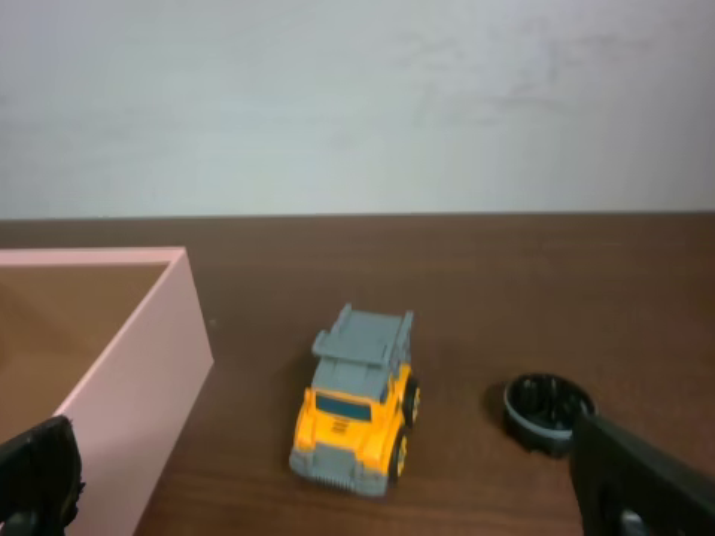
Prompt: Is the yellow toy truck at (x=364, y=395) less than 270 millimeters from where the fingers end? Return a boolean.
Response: true

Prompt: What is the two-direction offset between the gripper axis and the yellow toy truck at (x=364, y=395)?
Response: 27 millimeters right / 99 millimeters down

